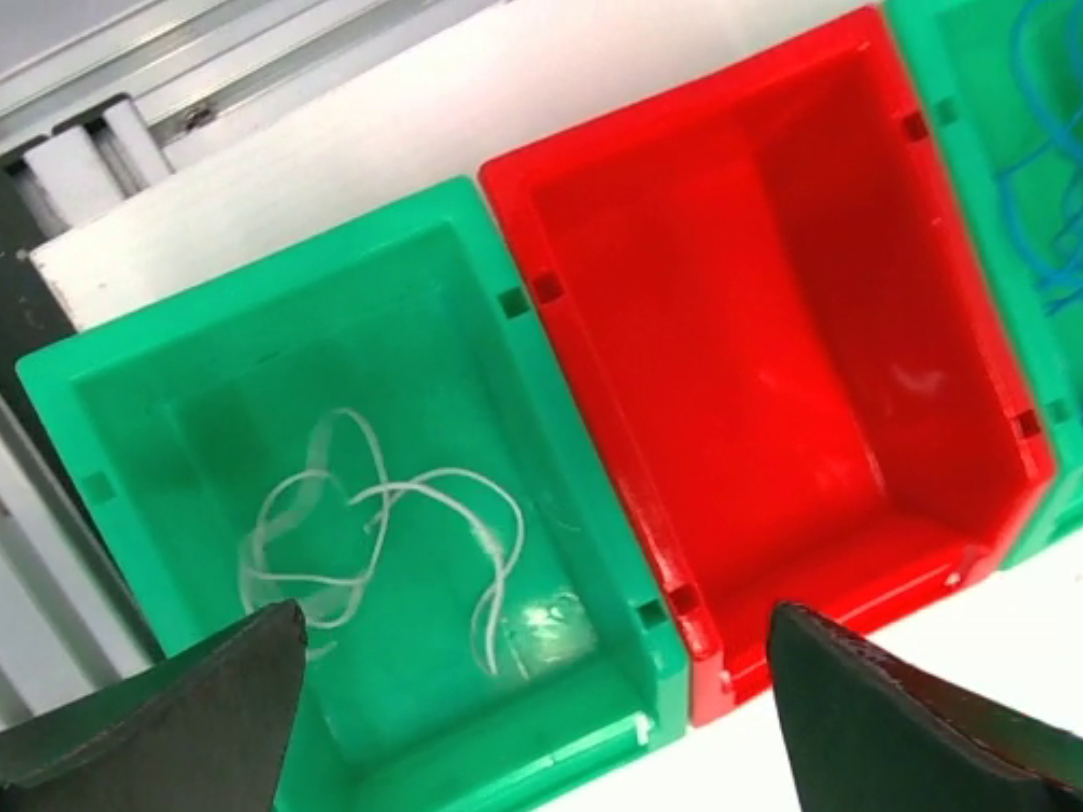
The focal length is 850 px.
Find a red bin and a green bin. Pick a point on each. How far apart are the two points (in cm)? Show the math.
Red bin: pixel (746, 257), depth ≈ 29.7 cm
Green bin: pixel (181, 408), depth ≈ 26.9 cm
Difference in the image plane ≈ 19.5 cm
Depth difference = 29.7 - 26.9 = 2.8 cm
Straight-line distance = √(difference in the image plane² + depth difference²) = √(19.5² + 2.8²) = 19.7 cm
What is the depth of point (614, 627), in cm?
25.0
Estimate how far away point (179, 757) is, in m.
0.10
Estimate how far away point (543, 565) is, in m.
0.29
